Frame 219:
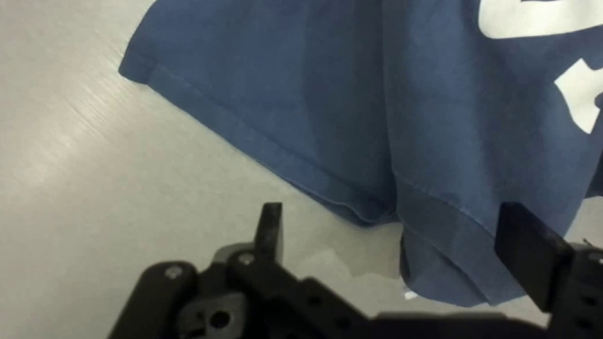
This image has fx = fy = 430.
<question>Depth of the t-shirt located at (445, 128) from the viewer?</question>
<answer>around 18.2cm</answer>
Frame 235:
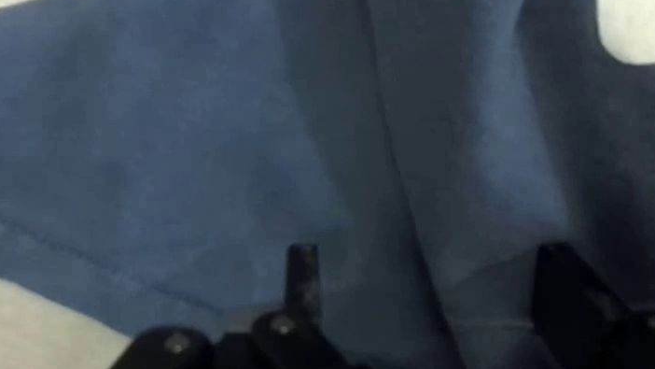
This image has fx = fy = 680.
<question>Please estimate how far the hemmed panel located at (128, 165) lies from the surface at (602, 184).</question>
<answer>around 11.8cm</answer>
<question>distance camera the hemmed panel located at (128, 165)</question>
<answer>around 18.3cm</answer>
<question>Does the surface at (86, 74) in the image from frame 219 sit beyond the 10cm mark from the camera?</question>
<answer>yes</answer>
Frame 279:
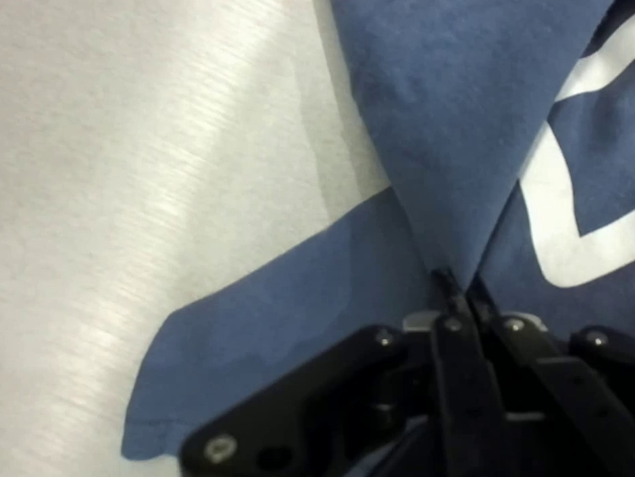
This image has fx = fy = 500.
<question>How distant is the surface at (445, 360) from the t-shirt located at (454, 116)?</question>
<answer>around 9.4cm</answer>
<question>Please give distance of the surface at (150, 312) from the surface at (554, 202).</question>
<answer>around 16.5cm</answer>
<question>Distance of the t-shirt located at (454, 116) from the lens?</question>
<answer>around 16.6cm</answer>
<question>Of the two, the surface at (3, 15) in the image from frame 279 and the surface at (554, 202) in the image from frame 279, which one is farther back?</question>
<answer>the surface at (3, 15) in the image from frame 279</answer>
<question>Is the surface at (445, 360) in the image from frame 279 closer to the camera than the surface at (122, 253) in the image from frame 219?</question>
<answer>yes</answer>
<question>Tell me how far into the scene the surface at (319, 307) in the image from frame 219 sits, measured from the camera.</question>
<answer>around 9.1cm</answer>
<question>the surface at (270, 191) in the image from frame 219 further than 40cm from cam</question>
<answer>no</answer>
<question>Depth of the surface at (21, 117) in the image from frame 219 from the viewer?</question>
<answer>around 25.5cm</answer>
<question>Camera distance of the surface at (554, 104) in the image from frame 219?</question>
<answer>around 17.0cm</answer>
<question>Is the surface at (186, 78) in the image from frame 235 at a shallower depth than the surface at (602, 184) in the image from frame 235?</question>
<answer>no</answer>
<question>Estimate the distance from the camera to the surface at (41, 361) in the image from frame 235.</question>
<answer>around 19.2cm</answer>
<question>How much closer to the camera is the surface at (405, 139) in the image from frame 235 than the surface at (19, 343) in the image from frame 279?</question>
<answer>4.8cm</answer>
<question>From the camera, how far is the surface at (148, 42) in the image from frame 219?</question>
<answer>around 23.7cm</answer>
